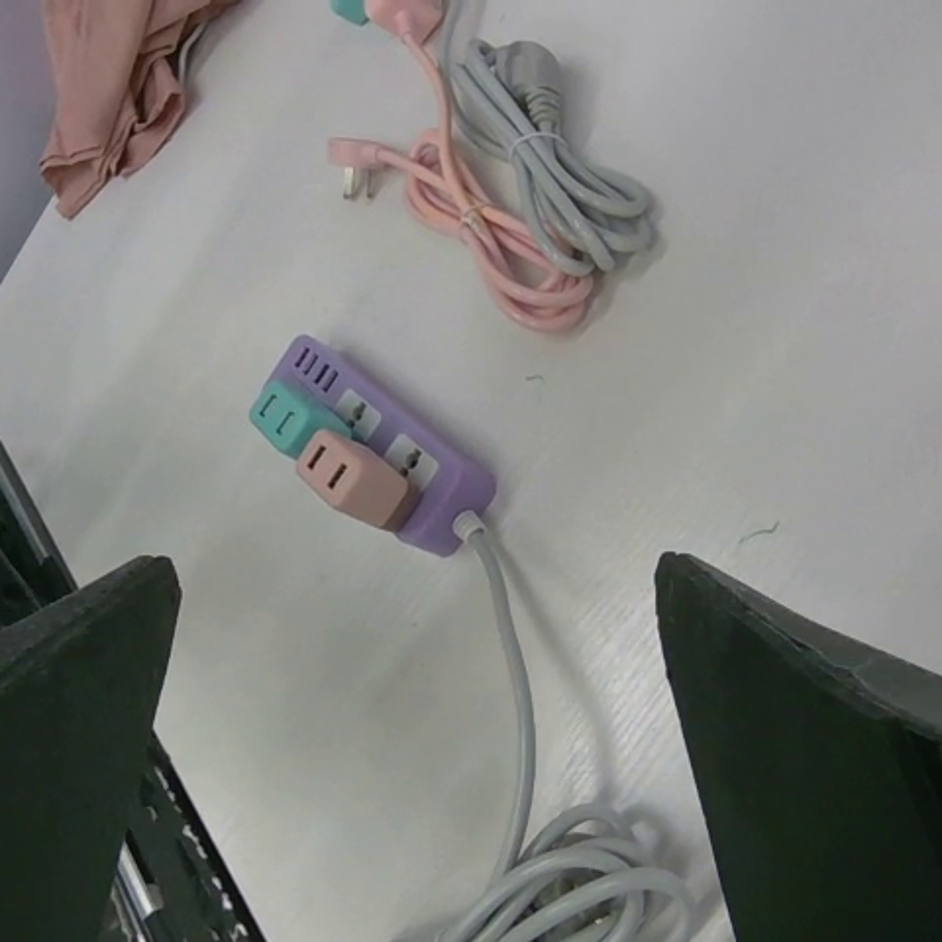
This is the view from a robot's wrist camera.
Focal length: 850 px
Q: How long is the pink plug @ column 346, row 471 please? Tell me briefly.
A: Estimated 56 mm.
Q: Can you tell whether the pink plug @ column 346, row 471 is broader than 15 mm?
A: yes
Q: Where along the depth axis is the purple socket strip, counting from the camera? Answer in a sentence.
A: I'd say 398 mm.
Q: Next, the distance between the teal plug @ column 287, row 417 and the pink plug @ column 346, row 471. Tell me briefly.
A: Best guess: 54 mm.
